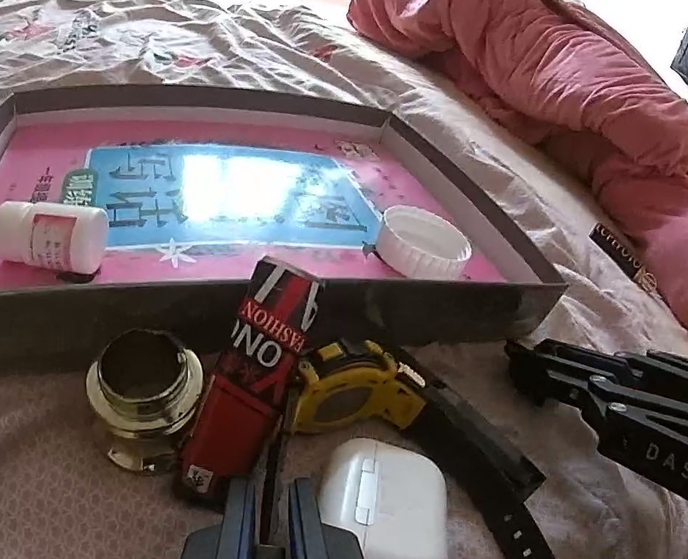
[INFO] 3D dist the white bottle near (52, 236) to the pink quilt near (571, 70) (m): 0.72
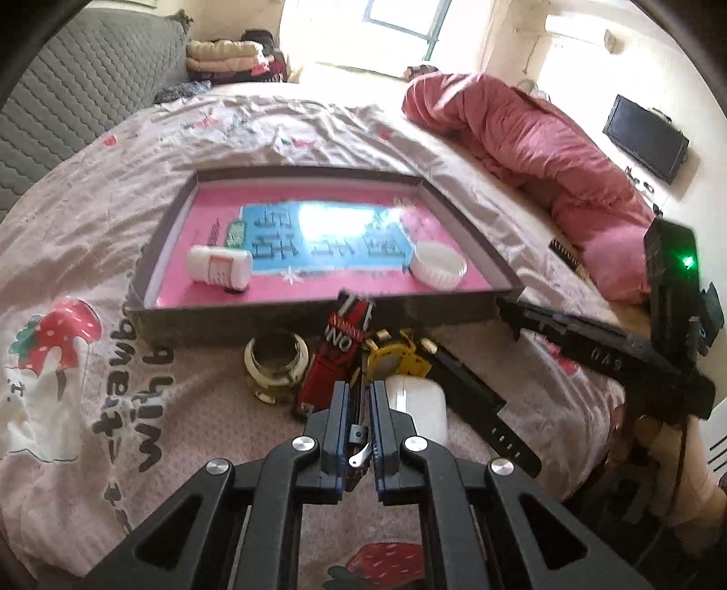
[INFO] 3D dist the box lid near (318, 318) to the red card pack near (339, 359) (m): 0.03
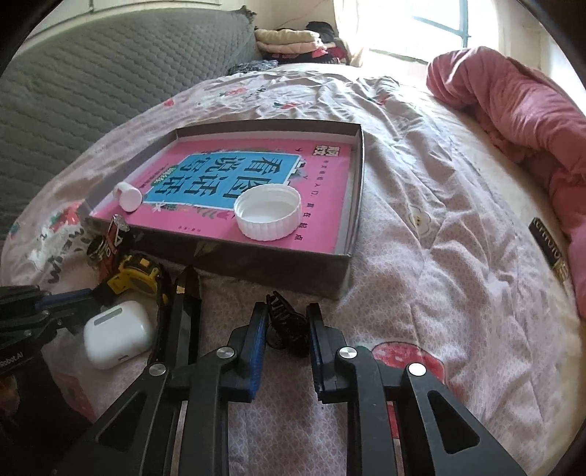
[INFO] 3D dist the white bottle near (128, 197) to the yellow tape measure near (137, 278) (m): 0.12
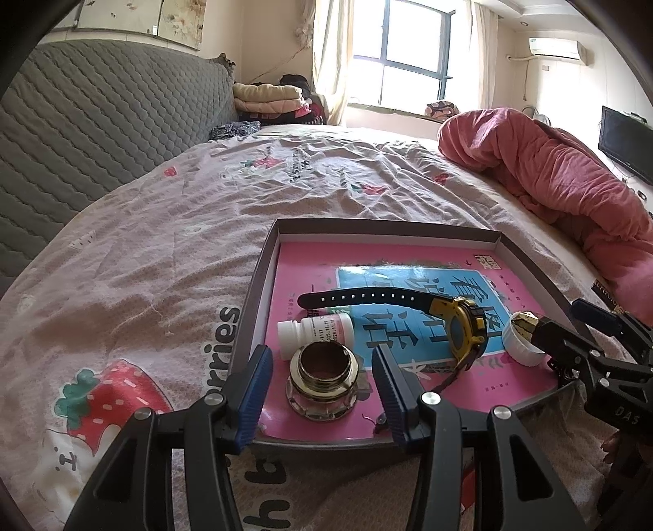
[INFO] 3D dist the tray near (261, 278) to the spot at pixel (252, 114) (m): 1.79
